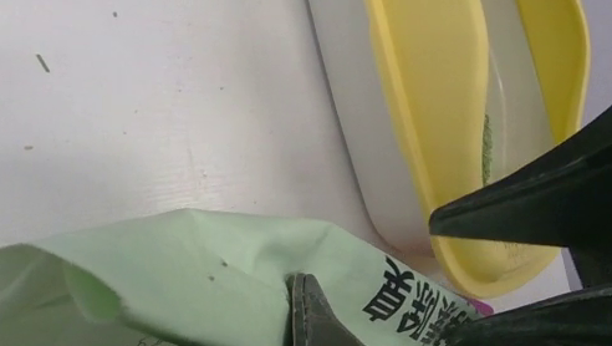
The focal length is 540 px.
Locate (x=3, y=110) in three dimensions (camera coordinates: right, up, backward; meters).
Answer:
(-0.162, 0.033, -0.290)

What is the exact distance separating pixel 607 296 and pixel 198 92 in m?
0.283

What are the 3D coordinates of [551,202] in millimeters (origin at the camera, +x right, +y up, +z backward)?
(113, -14, -246)

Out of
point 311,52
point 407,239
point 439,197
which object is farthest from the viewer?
point 311,52

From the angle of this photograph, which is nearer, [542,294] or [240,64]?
[240,64]

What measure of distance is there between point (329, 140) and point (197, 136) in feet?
0.425

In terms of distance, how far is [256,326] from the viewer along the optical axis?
97mm

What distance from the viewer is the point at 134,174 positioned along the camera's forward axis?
0.332 m

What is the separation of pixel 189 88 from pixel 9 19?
11.4cm

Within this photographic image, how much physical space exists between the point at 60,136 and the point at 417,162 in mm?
238

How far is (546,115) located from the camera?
1.901ft

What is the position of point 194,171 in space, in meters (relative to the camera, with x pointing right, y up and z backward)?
(-0.075, 0.001, -0.363)

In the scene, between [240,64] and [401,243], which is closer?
[240,64]

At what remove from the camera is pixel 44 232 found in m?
0.288

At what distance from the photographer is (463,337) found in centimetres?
21.4

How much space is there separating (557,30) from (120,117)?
446 millimetres

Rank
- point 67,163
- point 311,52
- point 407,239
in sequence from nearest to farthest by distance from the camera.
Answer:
point 67,163
point 407,239
point 311,52

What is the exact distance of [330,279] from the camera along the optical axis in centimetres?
17.0

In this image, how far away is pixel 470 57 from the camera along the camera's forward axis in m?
0.378

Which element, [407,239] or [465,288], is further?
[407,239]

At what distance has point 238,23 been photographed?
423 mm

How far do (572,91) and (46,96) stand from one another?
1.592ft

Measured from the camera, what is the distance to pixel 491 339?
20.8 centimetres
